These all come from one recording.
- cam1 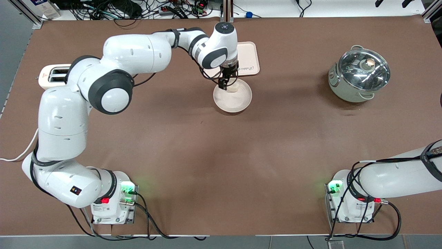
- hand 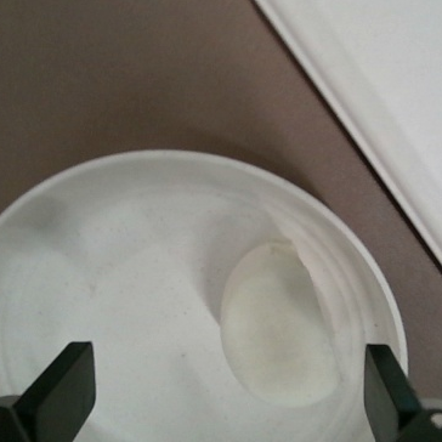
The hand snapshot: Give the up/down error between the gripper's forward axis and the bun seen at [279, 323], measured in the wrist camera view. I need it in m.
0.011 m up
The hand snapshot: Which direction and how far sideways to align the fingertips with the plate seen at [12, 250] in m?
0.095 m left
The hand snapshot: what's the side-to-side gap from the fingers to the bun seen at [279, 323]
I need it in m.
0.018 m right
